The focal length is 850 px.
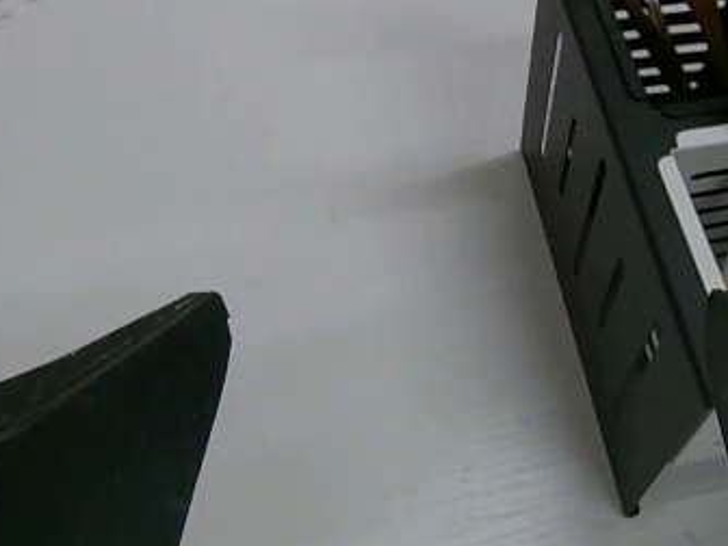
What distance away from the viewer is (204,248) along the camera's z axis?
0.411 metres

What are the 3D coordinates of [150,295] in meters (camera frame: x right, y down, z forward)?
(-0.094, 0.010, 0.401)

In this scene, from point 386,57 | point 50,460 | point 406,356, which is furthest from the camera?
point 386,57

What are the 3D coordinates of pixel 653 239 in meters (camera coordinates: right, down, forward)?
(0.087, -0.010, 0.247)

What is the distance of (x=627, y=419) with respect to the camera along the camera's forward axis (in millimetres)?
307

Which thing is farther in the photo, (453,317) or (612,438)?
(453,317)

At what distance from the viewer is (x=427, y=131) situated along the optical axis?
17.06 inches

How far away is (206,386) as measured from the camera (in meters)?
0.145

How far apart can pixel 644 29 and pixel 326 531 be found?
23.1cm

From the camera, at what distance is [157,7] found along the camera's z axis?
0.489 metres

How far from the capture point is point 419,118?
0.438 meters

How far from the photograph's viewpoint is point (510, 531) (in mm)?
335

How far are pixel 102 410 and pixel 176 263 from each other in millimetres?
303

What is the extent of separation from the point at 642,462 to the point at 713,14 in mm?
173

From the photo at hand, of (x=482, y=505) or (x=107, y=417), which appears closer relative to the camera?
(x=107, y=417)

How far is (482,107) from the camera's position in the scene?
0.438m

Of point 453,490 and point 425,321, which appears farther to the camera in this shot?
point 425,321

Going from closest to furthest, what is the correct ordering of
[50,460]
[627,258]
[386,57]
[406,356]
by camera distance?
[50,460] < [627,258] < [406,356] < [386,57]

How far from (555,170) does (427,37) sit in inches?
5.87

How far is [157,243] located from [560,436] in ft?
0.672

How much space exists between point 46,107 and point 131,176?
0.068m

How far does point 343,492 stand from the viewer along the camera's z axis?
1.145 ft

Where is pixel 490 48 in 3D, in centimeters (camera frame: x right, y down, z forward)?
(7.0, -12.4, 45.7)
